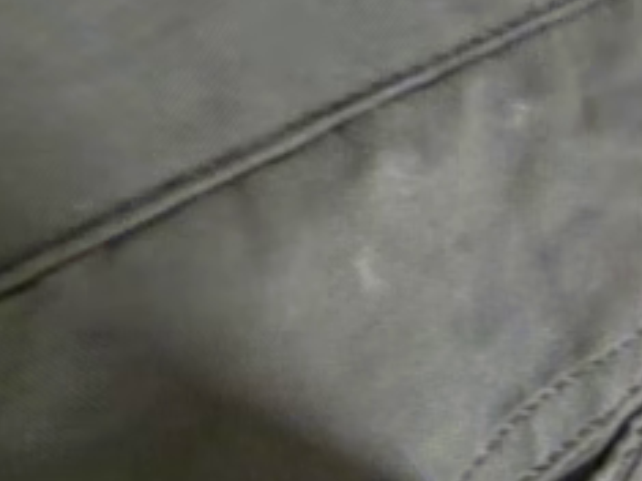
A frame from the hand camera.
Between the spot at [618, 318] and the spot at [124, 222], which is further from where the shot was taken?
1: the spot at [618, 318]
2: the spot at [124, 222]
1
What's the camera's distance to the spot at [222, 236]?
1: 153 mm
2: 93 mm
2
Find the depth of the spot at [154, 168].
1: 171 mm
2: 90 mm
2
